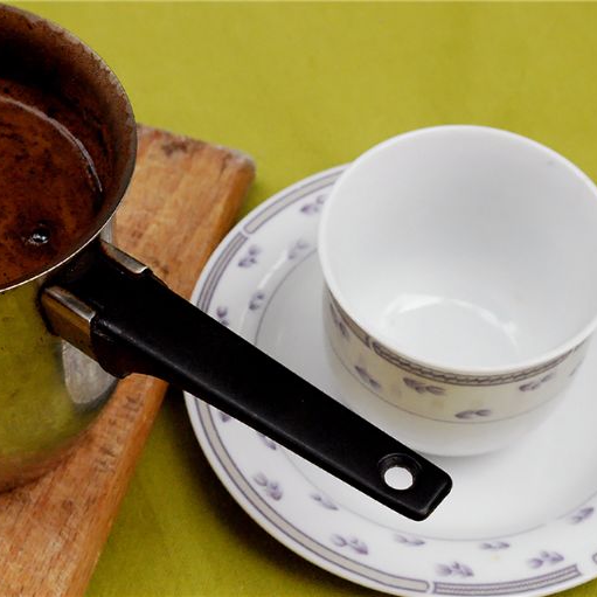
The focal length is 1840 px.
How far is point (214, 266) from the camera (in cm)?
52.6
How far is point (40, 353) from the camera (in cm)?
43.3
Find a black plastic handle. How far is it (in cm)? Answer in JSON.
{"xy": [242, 384], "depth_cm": 40.6}
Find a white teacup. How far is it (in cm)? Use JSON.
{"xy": [460, 283], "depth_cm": 54.6}
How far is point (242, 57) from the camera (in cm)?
62.0
